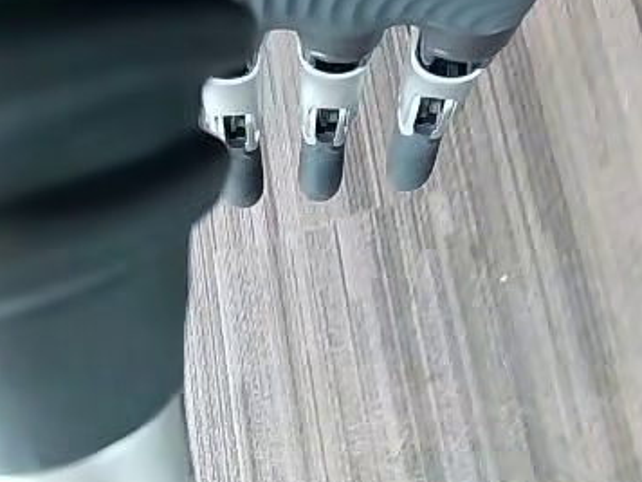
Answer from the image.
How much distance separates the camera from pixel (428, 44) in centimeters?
Approx. 12.7 centimeters.
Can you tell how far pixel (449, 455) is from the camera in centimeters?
Approx. 56.8 centimeters.
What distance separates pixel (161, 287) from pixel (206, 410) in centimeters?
Approx. 67.9 centimeters.
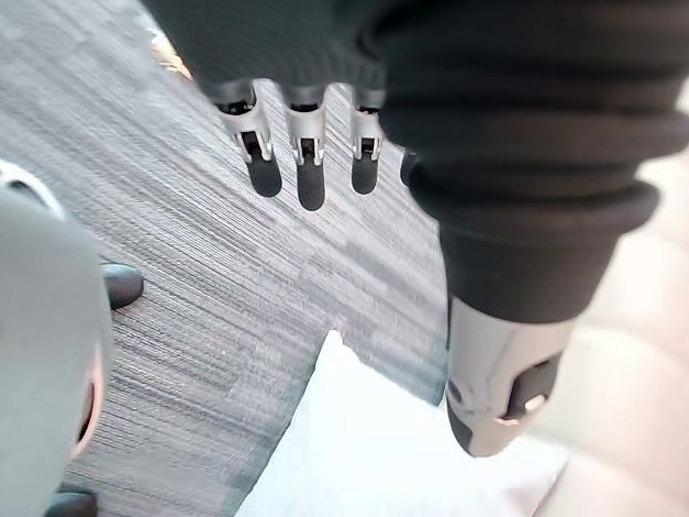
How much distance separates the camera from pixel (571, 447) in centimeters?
Approx. 45.2 centimeters.
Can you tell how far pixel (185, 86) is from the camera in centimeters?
Approx. 57.7 centimeters.
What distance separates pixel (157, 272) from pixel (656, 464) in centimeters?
Approx. 75.6 centimeters.
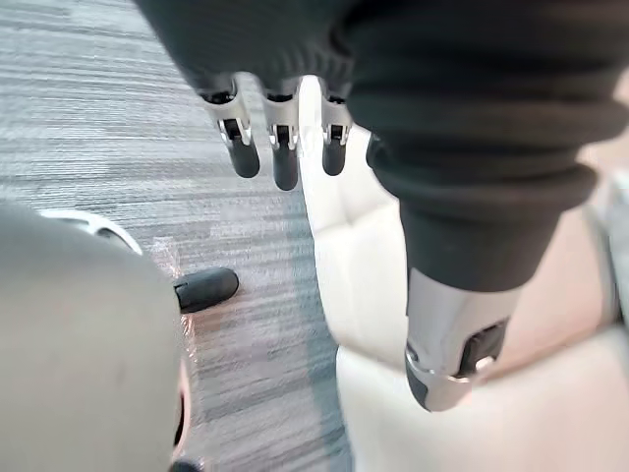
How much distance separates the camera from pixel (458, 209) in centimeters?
Approx. 5.4 centimeters.
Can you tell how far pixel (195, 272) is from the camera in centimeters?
Approx. 55.7 centimeters.
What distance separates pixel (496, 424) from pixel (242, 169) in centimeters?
Approx. 32.2 centimeters.
